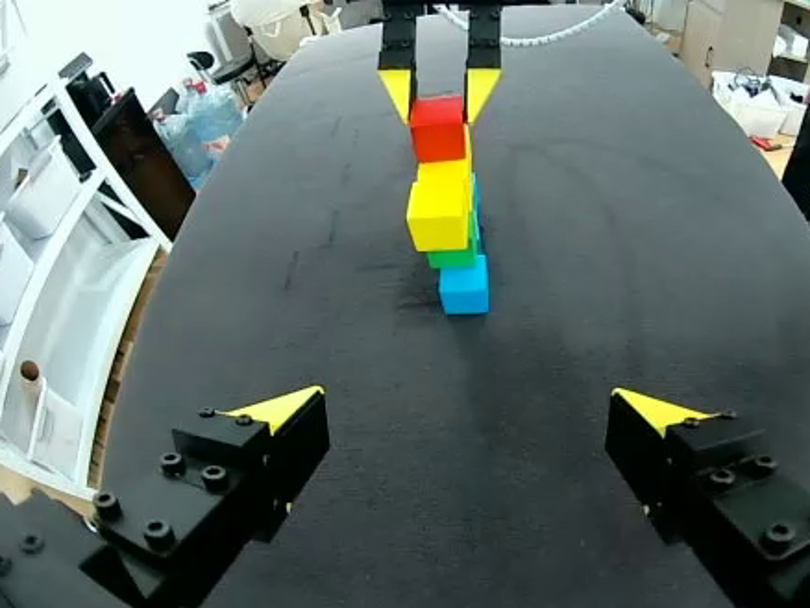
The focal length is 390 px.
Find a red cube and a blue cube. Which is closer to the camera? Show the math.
Red cube: at (437, 119), depth ~ 21.5 cm
Blue cube: at (461, 285), depth ~ 24.8 cm
Compare the depths: 21.5 < 24.8
Closer to the camera: red cube
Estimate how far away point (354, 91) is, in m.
0.508
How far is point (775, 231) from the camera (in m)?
0.280
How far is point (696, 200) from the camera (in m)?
0.313
